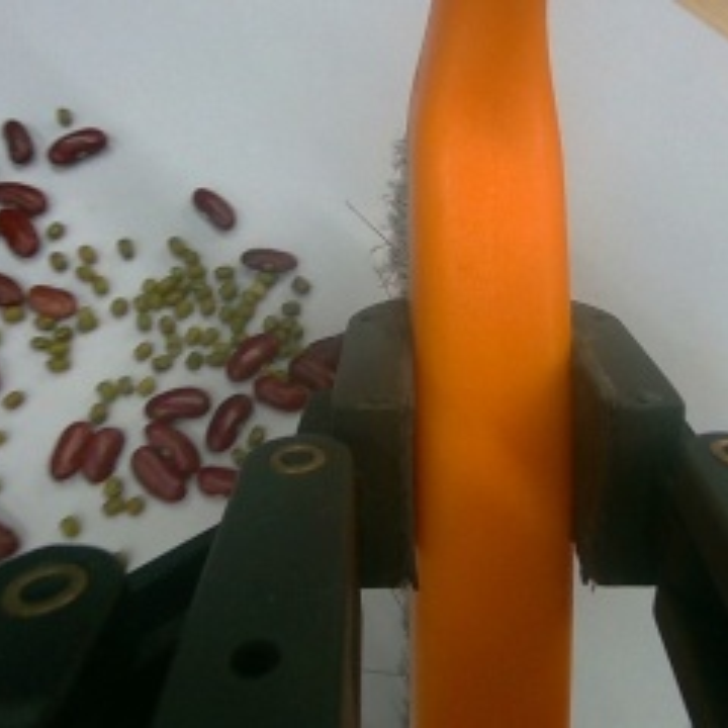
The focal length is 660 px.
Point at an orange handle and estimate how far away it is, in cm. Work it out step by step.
Location: (486, 174)
Opposite edges: (417, 364), (569, 363)
Span in pixels = √((569 - 417)² + (364 - 363)²) = 152 px
True span ≈ 1.7 cm
Depth = focal length × true span / span in pixels = 660 × 1.7 / 152 = 7.4 cm
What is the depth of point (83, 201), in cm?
19.2
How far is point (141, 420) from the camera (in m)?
0.17
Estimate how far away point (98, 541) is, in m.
0.16
